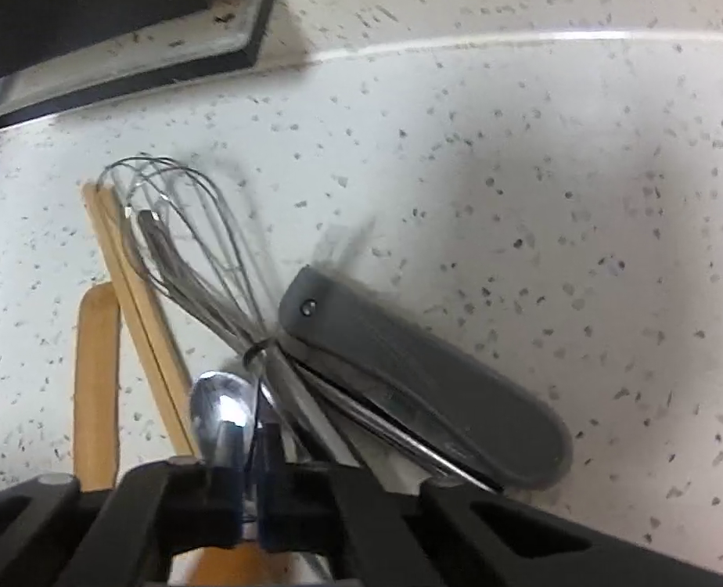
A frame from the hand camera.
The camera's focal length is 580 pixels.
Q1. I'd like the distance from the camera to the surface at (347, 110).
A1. That's 22.3 cm.

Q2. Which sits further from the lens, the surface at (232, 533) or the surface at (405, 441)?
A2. The surface at (405, 441) is further.

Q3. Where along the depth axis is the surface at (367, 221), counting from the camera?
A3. 20.4 cm or so.

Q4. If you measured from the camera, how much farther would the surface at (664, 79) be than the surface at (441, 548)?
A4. The surface at (664, 79) is farther by 10.4 cm.

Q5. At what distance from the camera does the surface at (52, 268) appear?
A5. Depth: 25.1 cm.

